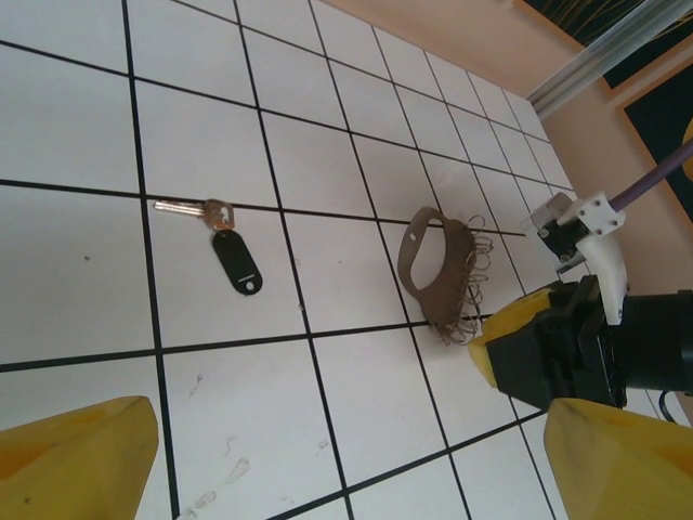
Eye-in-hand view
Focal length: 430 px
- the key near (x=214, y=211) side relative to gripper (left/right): left
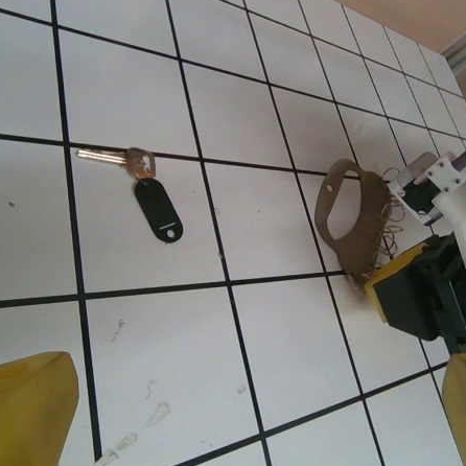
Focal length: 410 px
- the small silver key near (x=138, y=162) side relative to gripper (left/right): left
